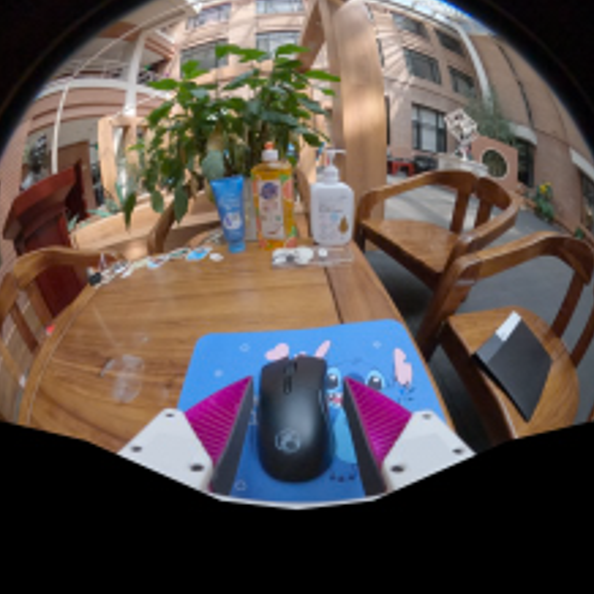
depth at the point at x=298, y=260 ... 16.8 in.
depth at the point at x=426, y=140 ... 222.0 in.
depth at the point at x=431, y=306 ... 22.8 in.
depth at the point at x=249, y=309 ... 13.1 in.
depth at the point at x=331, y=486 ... 5.5 in.
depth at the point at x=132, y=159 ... 160.1 in.
